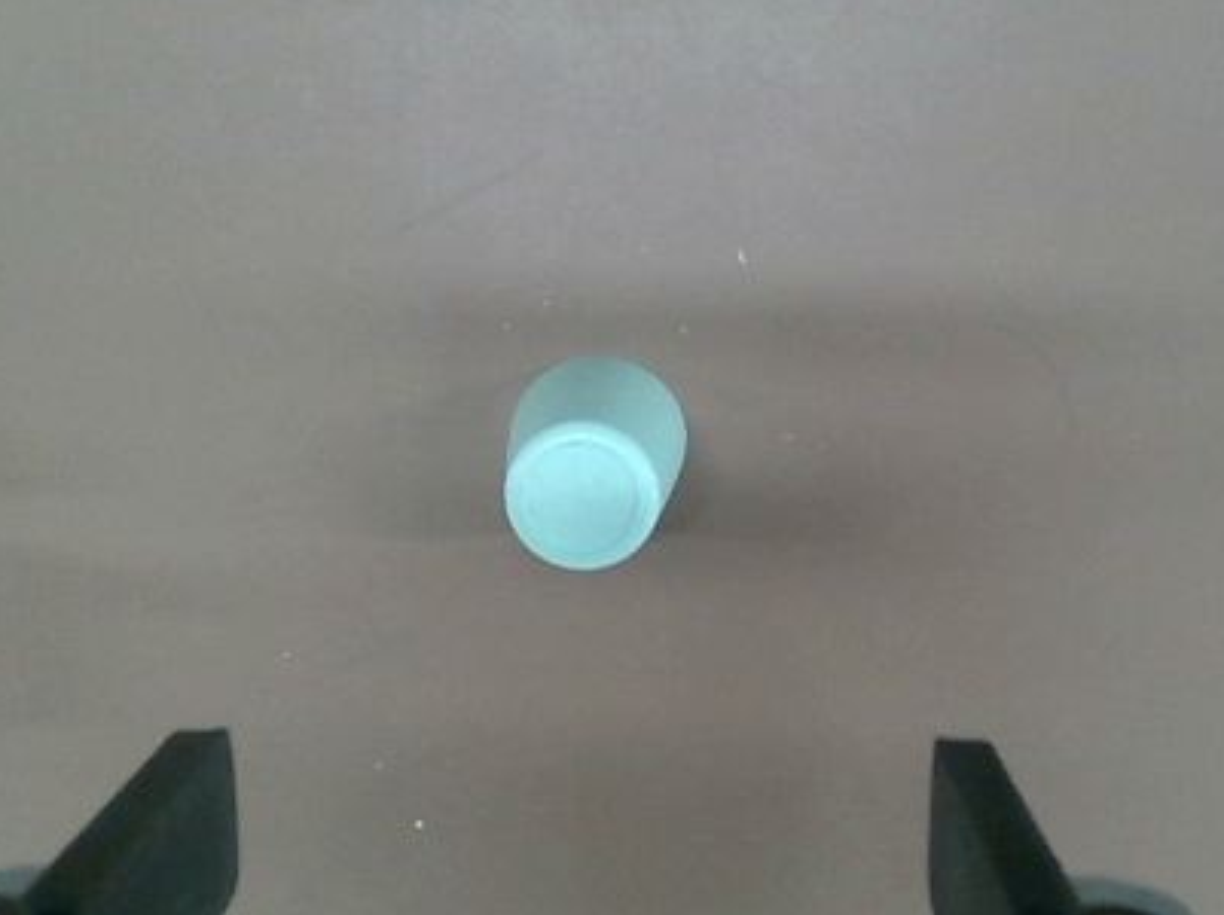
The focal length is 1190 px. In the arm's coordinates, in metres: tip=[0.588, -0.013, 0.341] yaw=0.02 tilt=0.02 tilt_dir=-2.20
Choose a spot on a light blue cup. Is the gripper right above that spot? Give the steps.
Light blue cup: pixel (593, 431)
Spot straight below the gripper: (651, 368)
Error right in the image ≈ -0.019 m
Error up in the image ≈ -0.010 m
Image right, in the arm's axes = (cos(yaw), sin(yaw)) = (cos(0.02), sin(0.02)) = (1.000, 0.020)
Image up, in the arm's axes = (-sin(yaw), cos(yaw)) = (-0.020, 1.000)
Move = error right × image right + error up × image up = -0.019 × (1.000, 0.020) + (-0.010) × (-0.020, 1.000) = (-0.019, -0.010) m
Target = tip + move = (0.588, -0.013) + (-0.019, -0.010) = (0.569, -0.023) m
Length of the move = √((-0.019)² + (-0.010)²) = 0.021 m
Lined up (within 0.02 m)? 0.021 ≥ 0.02, so no
